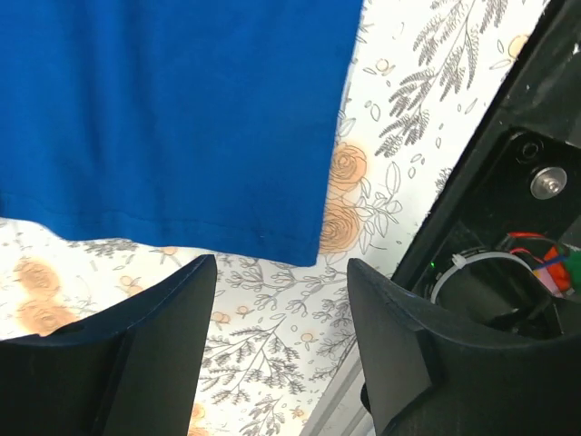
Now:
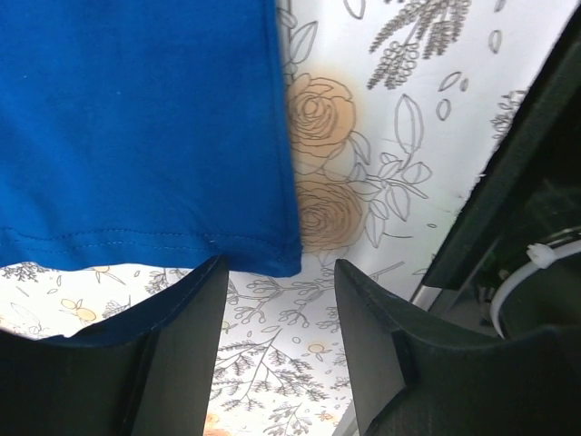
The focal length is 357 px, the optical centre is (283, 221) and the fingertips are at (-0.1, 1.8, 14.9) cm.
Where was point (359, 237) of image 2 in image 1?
[354, 245]
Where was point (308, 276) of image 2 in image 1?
[316, 272]
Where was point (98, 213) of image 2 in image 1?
[190, 206]
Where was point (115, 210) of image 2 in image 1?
[205, 206]
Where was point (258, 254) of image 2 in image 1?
[290, 249]
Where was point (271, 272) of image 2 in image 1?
[297, 262]
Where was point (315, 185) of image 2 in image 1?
[335, 207]
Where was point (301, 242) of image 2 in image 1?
[319, 245]
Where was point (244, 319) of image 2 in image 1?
[260, 305]
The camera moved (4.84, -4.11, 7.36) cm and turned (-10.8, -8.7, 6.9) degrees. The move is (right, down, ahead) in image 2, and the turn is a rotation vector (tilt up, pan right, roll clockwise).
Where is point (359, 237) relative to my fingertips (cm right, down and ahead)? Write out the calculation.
Same point in image 1: (354, 245)
Lens distortion: small
Corrected for the turn = (354, 245) rotated by (10.8, 8.7, -6.9) degrees = (412, 164)
Disparity in y = 164 − 237 = -73 px
Pixels from centre = 164 − 221 = -57 px
Depth = (focal length × move down − pixels from centre × move ahead) / disparity = (357 × (-4.11) − (-57) × 7.36) / (-73) = (-1467.27 − (-419.52)) / (-73) = -1047.75 / (-73) = 14.4 cm
Right of the camera = (x − centre x) × depth / focal length = (359 − 283) × 14.4 / 357 = 3.1 cm
Down from the camera = (y − centre y) × depth / focal length = (237 − 221) × 14.4 / 357 = 0.6 cm
From the fingertips = (right, down, depth) − fingertips = (3.1, 0.6, 14.4) − (-0.1, 1.8, 14.9) = (3.2, -1.2, -0.5) cm
Would closing now pinch that exact spot? maybe
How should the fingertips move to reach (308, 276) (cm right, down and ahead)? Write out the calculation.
Same point in image 1: (316, 272)
Lens distortion: small
Corrected for the turn = (316, 272) rotated by (10.8, 8.7, -6.9) degrees = (373, 197)
Disparity in y = 197 − 276 = -79 px
Pixels from centre = 197 − 221 = -24 px
Depth = (focal length × move down − pixels from centre × move ahead) / disparity = (357 × (-4.11) − (-24) × 7.36) / (-79) = (-1467.27 − (-176.64)) / (-79) = -1290.63 / (-79) = 16.3 cm
Right of the camera = (x − centre x) × depth / focal length = (308 − 283) × 16.3 / 357 = 1.1 cm
Down from the camera = (y − centre y) × depth / focal length = (276 − 221) × 16.3 / 357 = 2.5 cm
From the fingertips = (right, down, depth) − fingertips = (1.1, 2.5, 16.3) − (-0.1, 1.8, 14.9) = (1.2, 0.7, 1.4) cm
Would closing now pinch that exact spot? maybe
